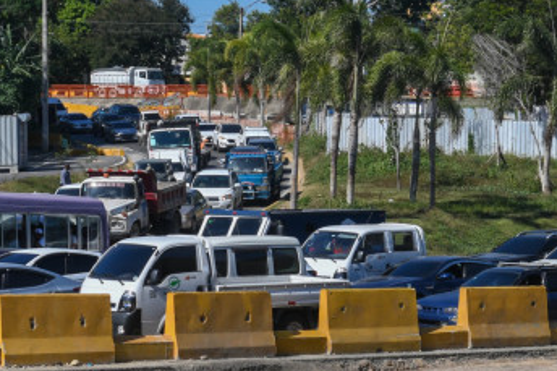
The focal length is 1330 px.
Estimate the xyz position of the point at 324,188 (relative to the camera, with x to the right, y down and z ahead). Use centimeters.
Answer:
(172, 12, 4973)

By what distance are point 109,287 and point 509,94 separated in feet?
96.7

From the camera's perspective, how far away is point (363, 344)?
20.3 metres

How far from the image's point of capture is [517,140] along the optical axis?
58351 millimetres

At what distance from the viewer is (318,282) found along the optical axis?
21613 millimetres

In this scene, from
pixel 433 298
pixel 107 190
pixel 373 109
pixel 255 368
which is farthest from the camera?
pixel 373 109

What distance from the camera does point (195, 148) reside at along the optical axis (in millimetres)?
56785

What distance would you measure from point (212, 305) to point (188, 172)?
111ft

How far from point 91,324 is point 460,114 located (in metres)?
27.5

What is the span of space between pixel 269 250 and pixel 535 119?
3516 centimetres

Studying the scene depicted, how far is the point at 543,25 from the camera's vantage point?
48.1 meters

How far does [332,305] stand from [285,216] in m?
11.4

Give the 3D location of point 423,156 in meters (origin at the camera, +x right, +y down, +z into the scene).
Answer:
(6.17, -1.24, 56.99)

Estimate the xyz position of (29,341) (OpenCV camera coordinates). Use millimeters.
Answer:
(-3362, 2102, 17994)

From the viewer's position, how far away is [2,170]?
56.5 m

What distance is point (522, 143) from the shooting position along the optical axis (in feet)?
191

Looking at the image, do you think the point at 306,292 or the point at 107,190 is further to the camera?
the point at 107,190

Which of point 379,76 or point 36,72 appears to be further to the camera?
point 36,72

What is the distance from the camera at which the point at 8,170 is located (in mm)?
56300

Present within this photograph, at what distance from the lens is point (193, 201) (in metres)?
42.3

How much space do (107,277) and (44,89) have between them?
48.1 meters

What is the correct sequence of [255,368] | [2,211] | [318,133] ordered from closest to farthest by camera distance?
[255,368] < [2,211] < [318,133]

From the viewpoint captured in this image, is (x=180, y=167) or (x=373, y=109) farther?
(x=180, y=167)
